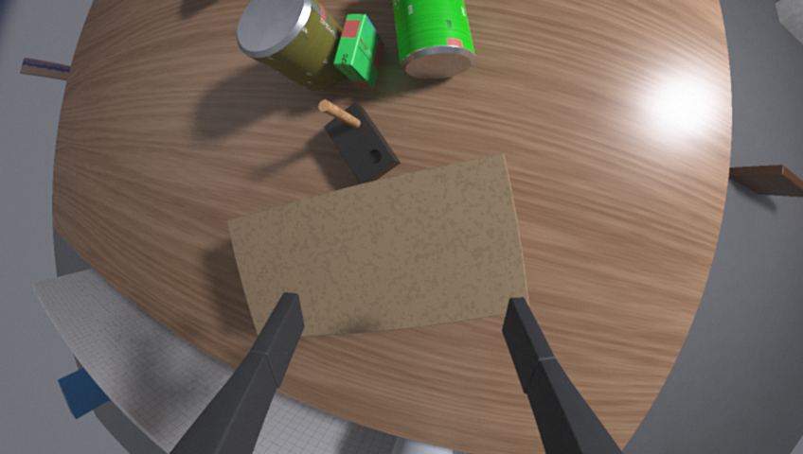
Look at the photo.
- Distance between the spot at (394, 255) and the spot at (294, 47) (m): 0.177 m
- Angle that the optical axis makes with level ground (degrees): 76°
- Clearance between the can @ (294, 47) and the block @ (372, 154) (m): 0.040 m
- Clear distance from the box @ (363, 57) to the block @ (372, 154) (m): 0.023 m
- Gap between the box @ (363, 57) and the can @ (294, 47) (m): 0.010 m
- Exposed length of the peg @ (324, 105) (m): 0.067 m
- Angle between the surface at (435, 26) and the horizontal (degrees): 6°
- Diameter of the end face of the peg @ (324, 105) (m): 0.009 m
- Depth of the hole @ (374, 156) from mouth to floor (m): 0.006 m
